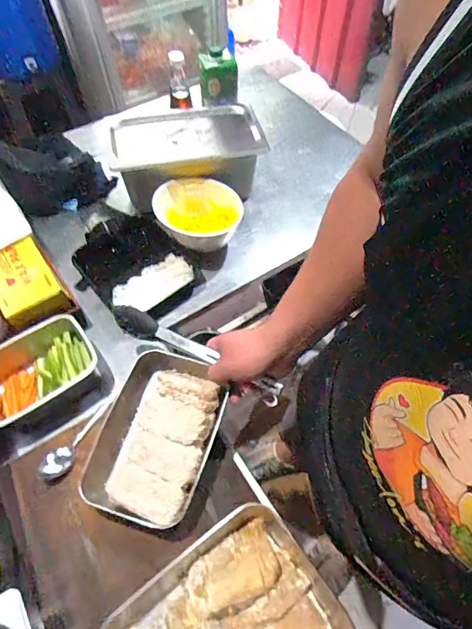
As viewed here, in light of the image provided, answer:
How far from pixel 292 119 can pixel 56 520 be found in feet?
3.375

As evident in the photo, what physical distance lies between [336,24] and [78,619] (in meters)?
2.597

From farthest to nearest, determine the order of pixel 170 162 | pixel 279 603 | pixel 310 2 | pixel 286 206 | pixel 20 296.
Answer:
pixel 310 2, pixel 286 206, pixel 170 162, pixel 20 296, pixel 279 603

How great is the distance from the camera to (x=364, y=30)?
2130 millimetres

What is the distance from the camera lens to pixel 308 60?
8.030ft

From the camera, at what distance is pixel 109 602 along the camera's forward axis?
54.2 cm

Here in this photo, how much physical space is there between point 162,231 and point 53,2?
1177mm

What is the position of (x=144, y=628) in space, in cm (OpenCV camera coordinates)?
(-11.3, 38.6, 52.5)

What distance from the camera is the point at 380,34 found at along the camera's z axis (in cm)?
218.1

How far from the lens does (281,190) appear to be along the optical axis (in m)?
0.977

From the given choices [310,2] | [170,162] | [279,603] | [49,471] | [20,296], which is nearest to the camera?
[279,603]

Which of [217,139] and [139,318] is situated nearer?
[139,318]

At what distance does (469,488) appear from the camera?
230mm

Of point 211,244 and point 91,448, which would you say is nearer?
point 91,448

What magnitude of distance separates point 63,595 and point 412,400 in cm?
52.9

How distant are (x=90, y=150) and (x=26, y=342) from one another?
21.46 inches

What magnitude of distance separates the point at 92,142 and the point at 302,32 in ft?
6.632

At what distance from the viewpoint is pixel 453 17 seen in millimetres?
213

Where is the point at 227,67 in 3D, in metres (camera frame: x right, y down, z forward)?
(-0.017, -0.508, 0.859)

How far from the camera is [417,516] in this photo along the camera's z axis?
283 mm

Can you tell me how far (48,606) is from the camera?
1.764ft

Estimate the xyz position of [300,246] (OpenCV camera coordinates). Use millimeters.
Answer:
(138, -145, 890)

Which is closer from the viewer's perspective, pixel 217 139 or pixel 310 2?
pixel 217 139
